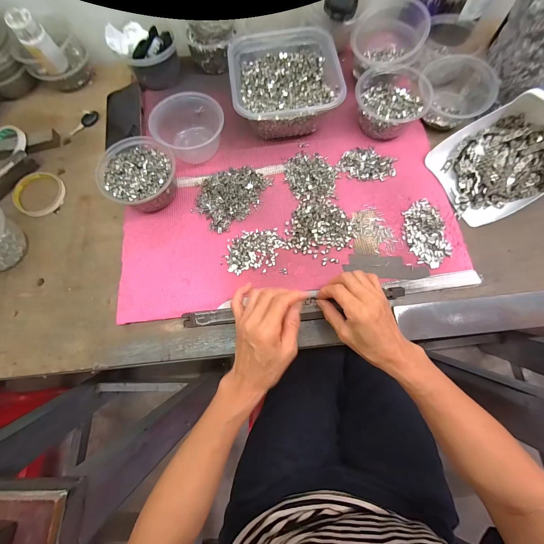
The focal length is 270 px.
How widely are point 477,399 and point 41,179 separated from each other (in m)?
0.957

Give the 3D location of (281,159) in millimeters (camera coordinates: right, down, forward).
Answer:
(16, -194, 462)

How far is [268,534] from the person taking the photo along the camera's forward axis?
36.9 centimetres

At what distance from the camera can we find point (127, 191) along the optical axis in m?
0.383

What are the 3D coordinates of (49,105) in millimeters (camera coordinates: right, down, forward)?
(-441, -329, 530)

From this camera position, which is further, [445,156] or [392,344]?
[445,156]

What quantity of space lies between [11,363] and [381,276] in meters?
0.550

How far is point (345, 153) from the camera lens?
1.493 ft

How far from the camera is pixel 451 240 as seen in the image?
0.405m

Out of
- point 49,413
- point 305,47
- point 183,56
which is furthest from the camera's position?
point 49,413

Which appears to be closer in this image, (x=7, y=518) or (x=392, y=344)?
(x=392, y=344)

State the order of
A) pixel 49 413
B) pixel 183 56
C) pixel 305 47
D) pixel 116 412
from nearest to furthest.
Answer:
pixel 305 47, pixel 183 56, pixel 49 413, pixel 116 412

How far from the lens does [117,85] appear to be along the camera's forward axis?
0.554 meters

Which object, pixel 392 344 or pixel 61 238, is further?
pixel 61 238

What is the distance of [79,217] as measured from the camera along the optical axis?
458mm

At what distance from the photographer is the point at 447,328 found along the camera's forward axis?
377mm

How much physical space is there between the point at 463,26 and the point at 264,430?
0.826 meters

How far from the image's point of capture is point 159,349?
385mm

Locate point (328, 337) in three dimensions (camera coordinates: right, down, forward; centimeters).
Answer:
(8.3, 9.5, 39.1)

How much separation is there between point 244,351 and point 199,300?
0.403ft

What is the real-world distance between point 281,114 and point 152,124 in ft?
0.663

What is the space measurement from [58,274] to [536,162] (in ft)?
2.499

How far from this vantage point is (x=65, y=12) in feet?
1.633
